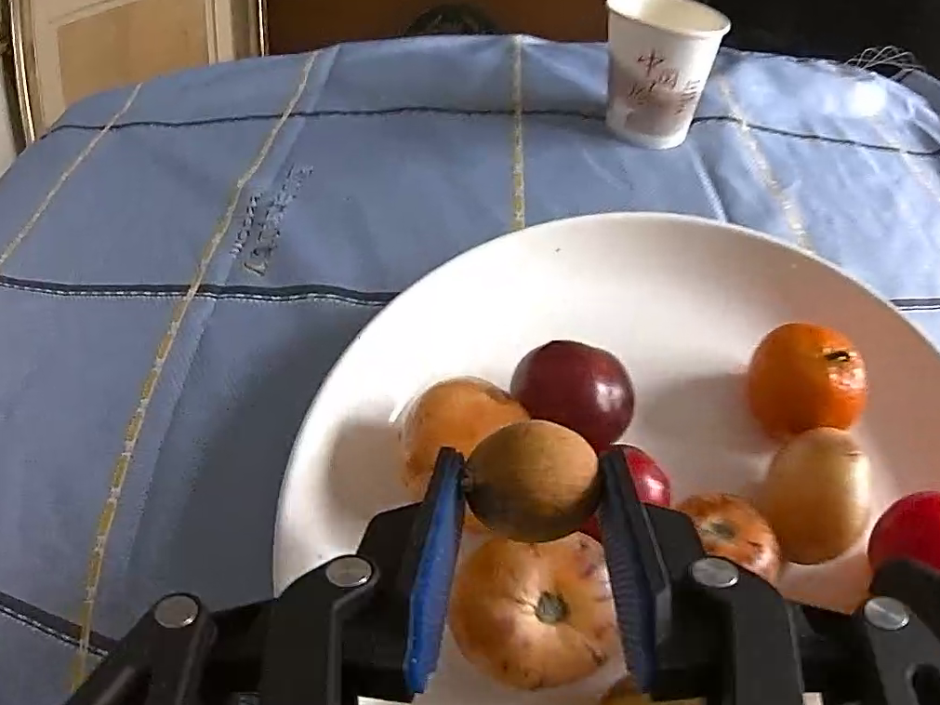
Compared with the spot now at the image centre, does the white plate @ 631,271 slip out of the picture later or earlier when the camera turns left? earlier
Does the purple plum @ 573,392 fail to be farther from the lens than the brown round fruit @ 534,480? no
